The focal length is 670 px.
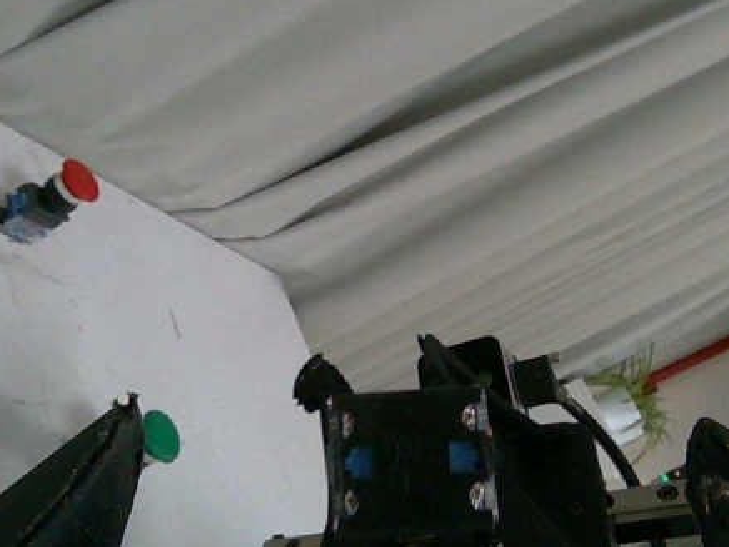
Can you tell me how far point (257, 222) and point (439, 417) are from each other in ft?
2.440

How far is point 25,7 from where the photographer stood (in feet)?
1.538

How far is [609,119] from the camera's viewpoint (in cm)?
97.7

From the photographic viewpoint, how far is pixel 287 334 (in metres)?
1.035

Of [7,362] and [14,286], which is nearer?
[7,362]

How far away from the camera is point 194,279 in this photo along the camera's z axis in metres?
0.808

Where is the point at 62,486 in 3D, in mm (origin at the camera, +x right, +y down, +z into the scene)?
(-36, 25, 78)

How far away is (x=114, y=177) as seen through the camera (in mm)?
701

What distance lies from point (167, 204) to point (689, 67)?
2.198ft

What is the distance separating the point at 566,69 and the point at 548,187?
0.953 ft

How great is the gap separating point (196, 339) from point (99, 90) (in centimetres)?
29.0

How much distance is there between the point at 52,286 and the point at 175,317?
0.188 m

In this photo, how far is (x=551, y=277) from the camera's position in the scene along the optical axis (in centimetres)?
138.4

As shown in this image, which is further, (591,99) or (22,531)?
(591,99)

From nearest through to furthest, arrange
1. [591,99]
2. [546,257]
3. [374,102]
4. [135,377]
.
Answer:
[135,377] → [374,102] → [591,99] → [546,257]

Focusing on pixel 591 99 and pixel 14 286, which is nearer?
pixel 14 286

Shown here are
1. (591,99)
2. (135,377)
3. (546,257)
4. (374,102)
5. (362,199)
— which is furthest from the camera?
(546,257)

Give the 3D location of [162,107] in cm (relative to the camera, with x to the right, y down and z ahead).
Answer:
(-18.9, -15.6, 61.7)

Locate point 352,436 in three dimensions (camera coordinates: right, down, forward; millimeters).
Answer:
(-3, 36, 146)

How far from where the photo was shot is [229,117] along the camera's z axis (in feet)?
2.198

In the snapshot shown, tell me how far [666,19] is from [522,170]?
0.295 m

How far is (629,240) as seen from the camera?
1.369 meters

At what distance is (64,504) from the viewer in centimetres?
7.6
